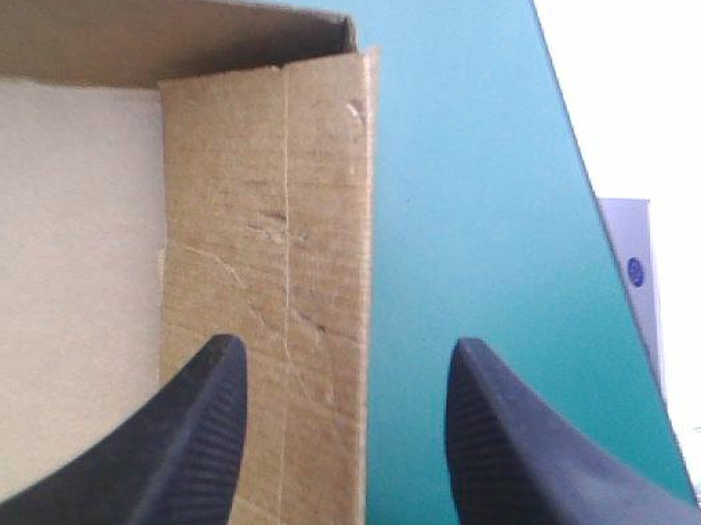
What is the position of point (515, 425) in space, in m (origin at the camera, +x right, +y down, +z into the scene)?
(0.022, 0.021, 0.091)

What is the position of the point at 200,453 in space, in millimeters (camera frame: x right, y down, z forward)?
(-20, 25, 90)

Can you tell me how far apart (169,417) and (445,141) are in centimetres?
19.0

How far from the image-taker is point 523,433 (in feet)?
0.291

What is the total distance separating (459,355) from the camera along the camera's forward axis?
113 mm

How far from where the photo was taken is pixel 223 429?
10.3 cm

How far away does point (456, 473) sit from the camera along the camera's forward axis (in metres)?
0.116

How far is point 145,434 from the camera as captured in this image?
0.085 metres

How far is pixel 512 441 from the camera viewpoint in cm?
8.8

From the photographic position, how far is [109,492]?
0.238ft

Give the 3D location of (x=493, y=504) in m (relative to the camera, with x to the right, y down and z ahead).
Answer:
(0.020, 0.033, 0.095)

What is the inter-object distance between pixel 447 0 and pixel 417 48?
0.074 ft

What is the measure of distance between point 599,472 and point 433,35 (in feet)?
0.670

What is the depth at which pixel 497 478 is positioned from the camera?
9.4cm

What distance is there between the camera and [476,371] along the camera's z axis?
10.5 centimetres
